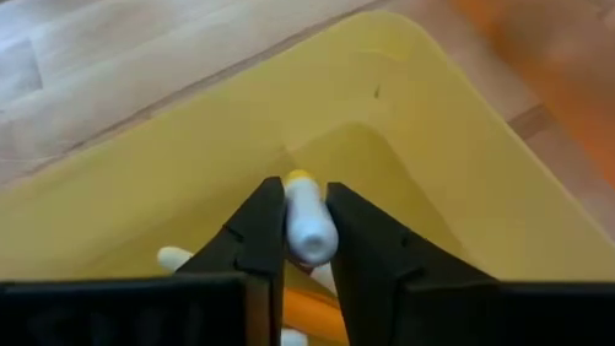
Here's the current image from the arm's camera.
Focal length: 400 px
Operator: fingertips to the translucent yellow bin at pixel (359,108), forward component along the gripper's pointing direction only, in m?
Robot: 0.094 meters.
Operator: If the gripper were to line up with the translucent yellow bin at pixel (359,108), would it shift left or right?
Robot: Right.
